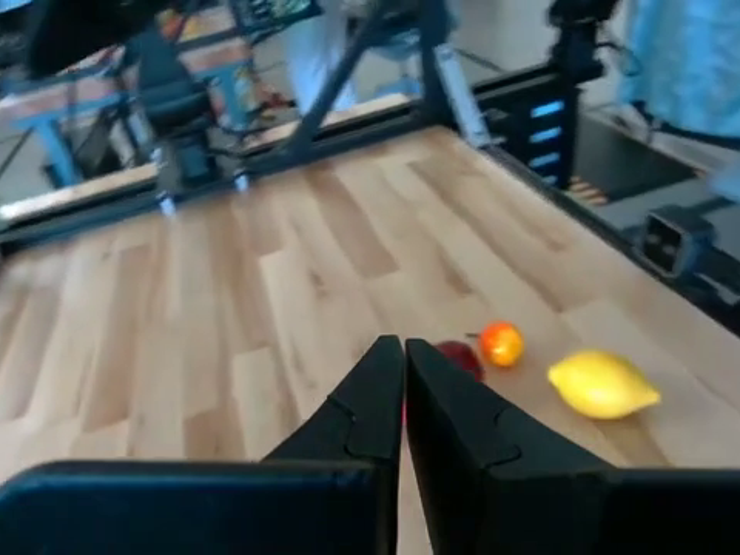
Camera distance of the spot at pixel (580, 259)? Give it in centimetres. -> 45.9
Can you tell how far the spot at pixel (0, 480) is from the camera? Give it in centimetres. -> 36.5
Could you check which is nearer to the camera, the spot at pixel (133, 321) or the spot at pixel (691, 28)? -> spot at pixel (133, 321)
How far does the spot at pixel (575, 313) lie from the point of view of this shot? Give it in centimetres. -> 40.8
